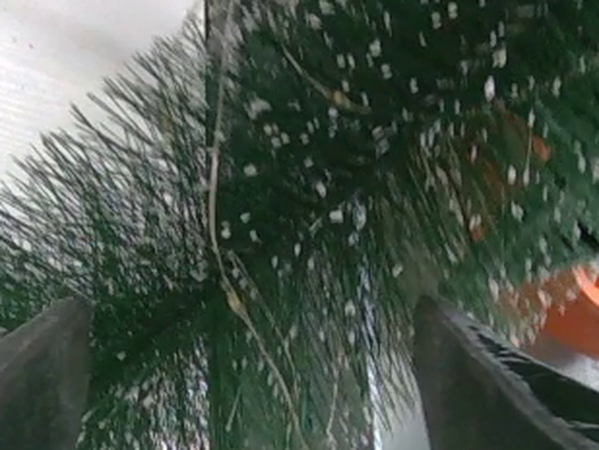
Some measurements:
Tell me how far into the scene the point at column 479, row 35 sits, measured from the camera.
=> 14.8 cm
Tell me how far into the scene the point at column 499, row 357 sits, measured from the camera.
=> 10.9 cm
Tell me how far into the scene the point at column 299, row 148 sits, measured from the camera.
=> 16.0 cm
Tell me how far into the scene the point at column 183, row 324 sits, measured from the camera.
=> 17.1 cm
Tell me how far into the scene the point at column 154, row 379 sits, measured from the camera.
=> 17.4 cm
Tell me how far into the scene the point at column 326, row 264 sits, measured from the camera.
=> 16.4 cm
